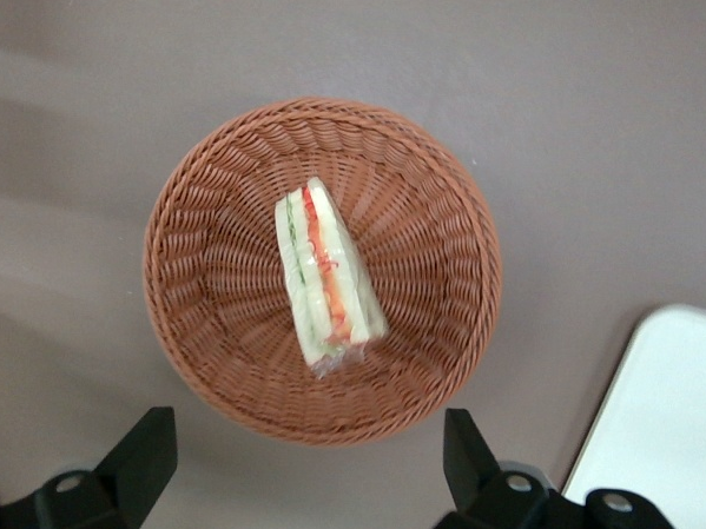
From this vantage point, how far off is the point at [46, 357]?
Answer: 17.8 inches
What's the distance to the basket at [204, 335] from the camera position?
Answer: 16.2 inches
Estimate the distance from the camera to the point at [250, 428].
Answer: 15.8 inches
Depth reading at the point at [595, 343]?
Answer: 16.9 inches
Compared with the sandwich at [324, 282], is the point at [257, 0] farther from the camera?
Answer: Yes
